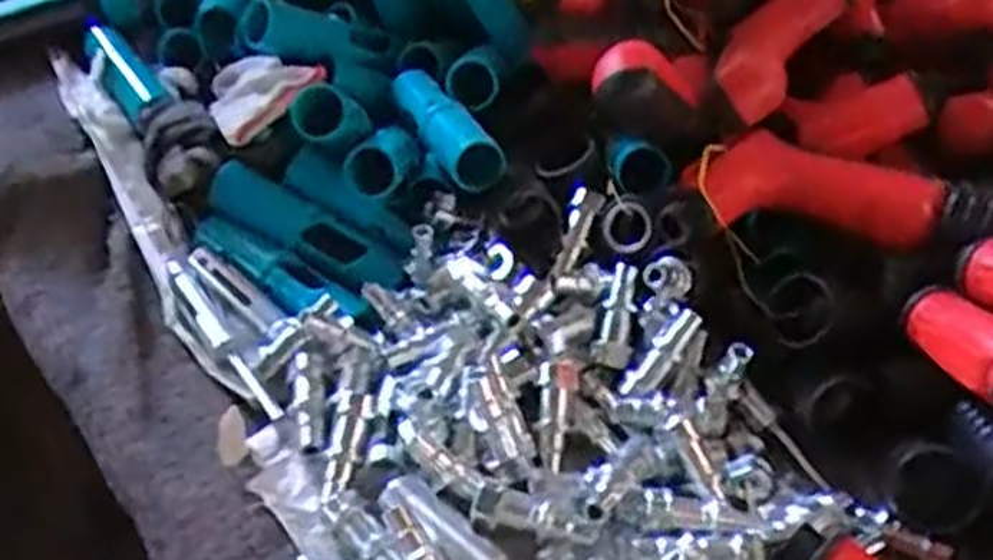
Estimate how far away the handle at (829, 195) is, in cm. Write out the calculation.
Edge pixels: (682, 172), (943, 202)
Actual size ≈ 13.2 cm
Size in pixels = √((943 − 682)² + (202 − 172)²) = 263 px
Focal length ≈ 1020 px
Depth = focal length × actual size ÷ size in pixels = 1020 × 13.2 ÷ 263 = 51.2 cm
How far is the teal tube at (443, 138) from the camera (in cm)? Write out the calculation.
Edge pixels: (400, 73), (494, 185)
Actual size ≈ 8.3 cm
Size in pixels = √((494 − 400)² + (185 − 73)²) = 146 px
Depth = focal length × actual size ÷ size in pixels = 1020 × 8.3 ÷ 146 = 58.0 cm
